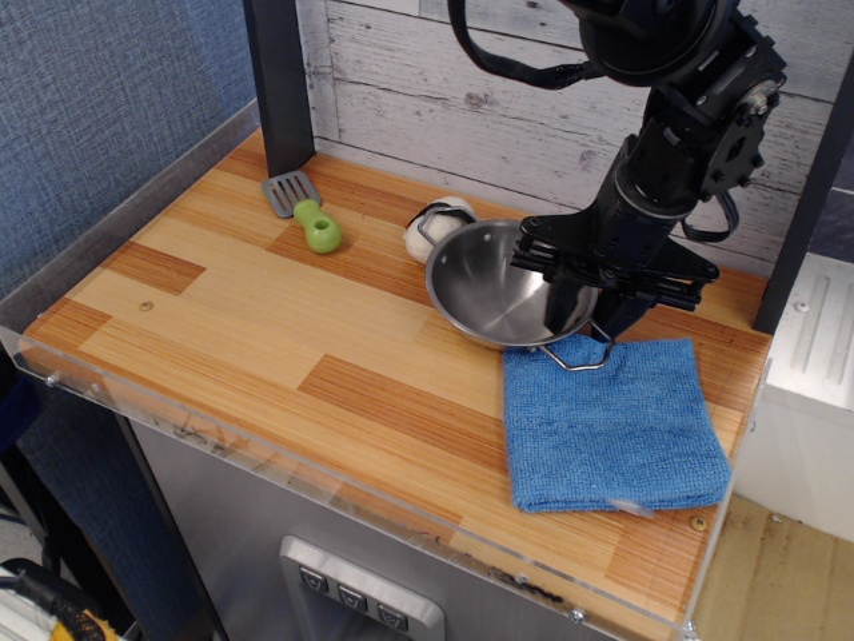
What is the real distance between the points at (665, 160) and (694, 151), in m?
0.016
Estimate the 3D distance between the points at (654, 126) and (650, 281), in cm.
9.5
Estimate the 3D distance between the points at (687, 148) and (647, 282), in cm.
9.5
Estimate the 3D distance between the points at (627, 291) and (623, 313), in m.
0.011
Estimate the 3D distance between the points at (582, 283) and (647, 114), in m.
0.094
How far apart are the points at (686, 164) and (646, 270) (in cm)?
7.4
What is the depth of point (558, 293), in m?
0.425
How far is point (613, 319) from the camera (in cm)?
44.3
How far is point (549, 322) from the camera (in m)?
0.447
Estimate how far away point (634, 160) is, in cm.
36.8
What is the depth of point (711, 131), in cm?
35.1
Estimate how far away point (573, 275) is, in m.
0.415
